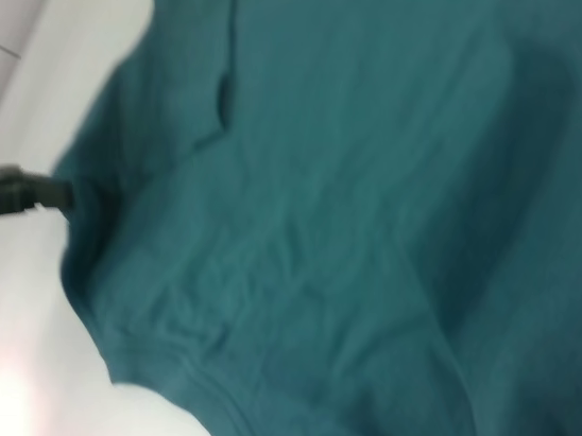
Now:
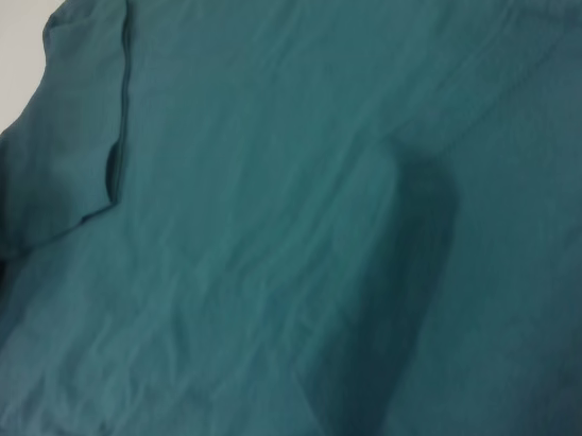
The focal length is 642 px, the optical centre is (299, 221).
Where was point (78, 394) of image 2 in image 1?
[199, 298]
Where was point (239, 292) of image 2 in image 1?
[349, 196]
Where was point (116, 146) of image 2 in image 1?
[225, 77]
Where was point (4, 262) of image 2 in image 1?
[124, 192]
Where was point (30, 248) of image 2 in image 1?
[148, 176]
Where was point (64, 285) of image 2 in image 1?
[181, 206]
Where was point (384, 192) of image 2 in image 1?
[498, 86]
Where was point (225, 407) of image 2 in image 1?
[339, 299]
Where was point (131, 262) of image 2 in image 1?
[243, 179]
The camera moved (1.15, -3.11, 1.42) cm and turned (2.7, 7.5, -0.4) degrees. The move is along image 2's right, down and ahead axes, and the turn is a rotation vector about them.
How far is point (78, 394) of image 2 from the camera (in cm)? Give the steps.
In image 1: (199, 298)
Lens distortion: small
Corrected for the turn = (199, 298) rotated by (-2.7, -7.5, 0.4) degrees = (109, 331)
Shift in y = 331 - 394 = -63 px
Pixels from centre = 331 - 221 = 110 px
Depth = (focal length * move down - pixels from centre * move ahead) / shift = (642 * (-3.11) - 110 * 1.42) / (-63) = (-1996.62 - 156.2) / (-63) = -2152.82 / (-63) = 34.2 cm
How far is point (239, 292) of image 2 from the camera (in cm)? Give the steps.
In image 1: (349, 196)
Lens distortion: small
Corrected for the turn = (349, 196) rotated by (-2.7, -7.5, 0.4) degrees = (265, 226)
Shift in y = 226 - 292 = -66 px
Pixels from centre = 226 - 221 = 5 px
Depth = (focal length * move down - pixels from centre * move ahead) / shift = (642 * (-3.11) - 5 * 1.42) / (-66) = (-1996.62 - 7.1) / (-66) = -2003.72 / (-66) = 30.4 cm
